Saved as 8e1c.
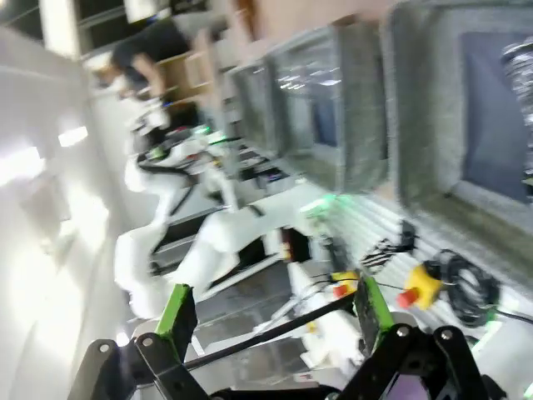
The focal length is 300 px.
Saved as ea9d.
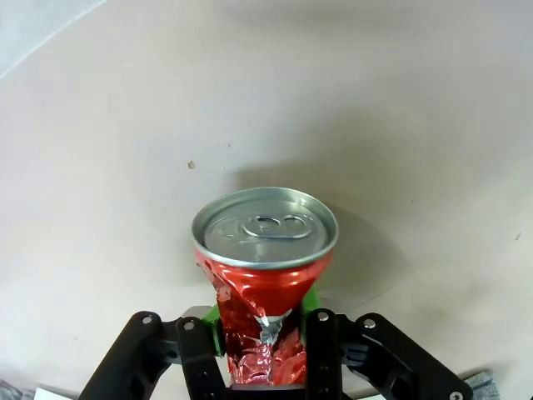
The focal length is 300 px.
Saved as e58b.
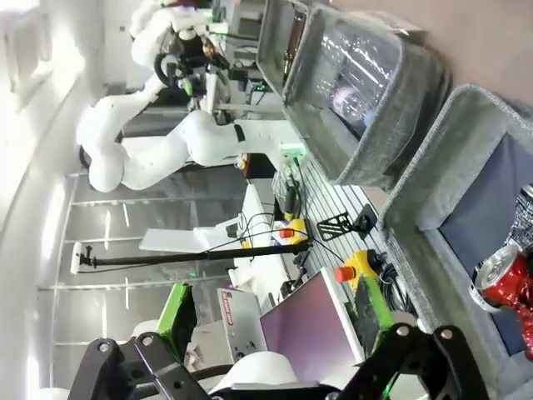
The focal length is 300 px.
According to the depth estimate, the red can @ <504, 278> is 20.8 cm from the camera.
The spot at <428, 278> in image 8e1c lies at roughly 55.0 cm from the camera.
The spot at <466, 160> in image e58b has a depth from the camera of 30.1 cm.
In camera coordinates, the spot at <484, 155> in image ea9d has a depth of 12.4 cm.
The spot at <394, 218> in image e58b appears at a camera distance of 36.3 cm.
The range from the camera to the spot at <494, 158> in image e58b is 26.6 cm.
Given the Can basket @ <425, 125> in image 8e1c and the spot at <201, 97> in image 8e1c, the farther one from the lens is the spot at <201, 97> in image 8e1c.
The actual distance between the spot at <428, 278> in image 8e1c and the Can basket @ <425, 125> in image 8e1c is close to 38.4 cm.
